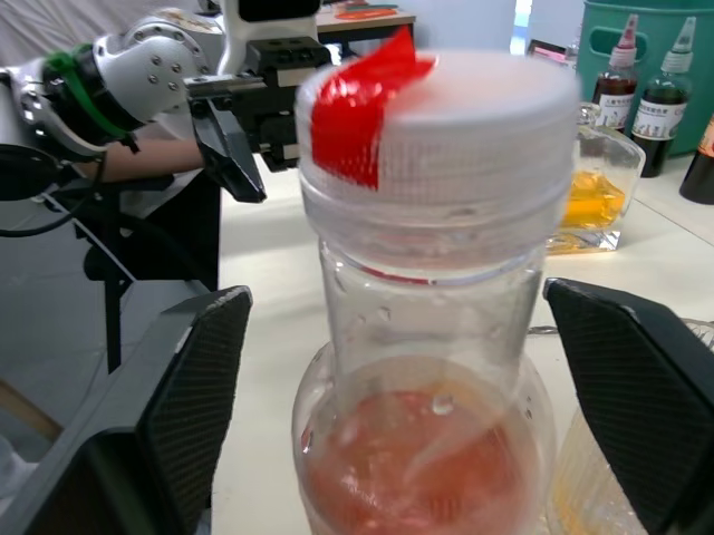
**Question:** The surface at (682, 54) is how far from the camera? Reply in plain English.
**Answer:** I'd say 15.9 inches.

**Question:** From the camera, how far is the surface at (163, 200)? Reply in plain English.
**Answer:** The camera is 36.8 inches from the surface at (163, 200).

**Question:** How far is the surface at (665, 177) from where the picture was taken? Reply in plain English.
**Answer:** Roughly 18.1 inches from the viewpoint.

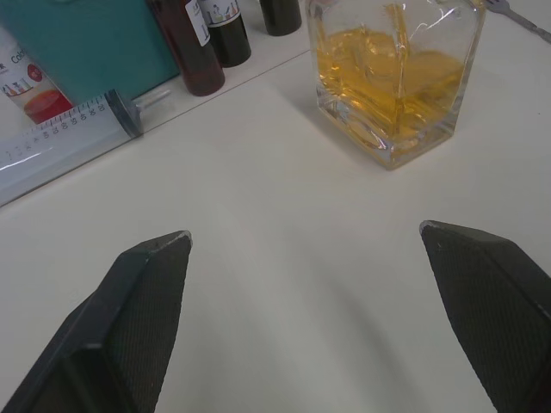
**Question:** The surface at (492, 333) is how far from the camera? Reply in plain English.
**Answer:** I'd say 2.7 inches.

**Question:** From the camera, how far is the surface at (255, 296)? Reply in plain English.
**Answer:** The camera is 7.2 inches from the surface at (255, 296).

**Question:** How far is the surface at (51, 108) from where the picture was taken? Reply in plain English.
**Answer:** Roughly 12.7 inches from the viewpoint.

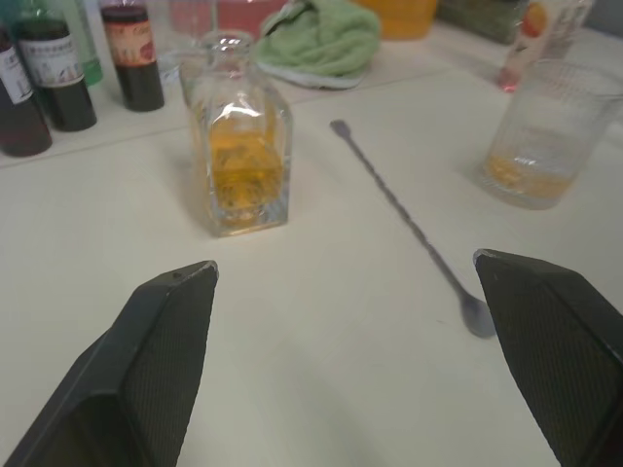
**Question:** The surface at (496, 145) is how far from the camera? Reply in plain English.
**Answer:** I'd say 12.0 inches.

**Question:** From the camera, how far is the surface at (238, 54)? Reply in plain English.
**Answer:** The camera is 8.8 inches from the surface at (238, 54).

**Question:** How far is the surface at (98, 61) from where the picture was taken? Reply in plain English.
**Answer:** Roughly 16.1 inches from the viewpoint.

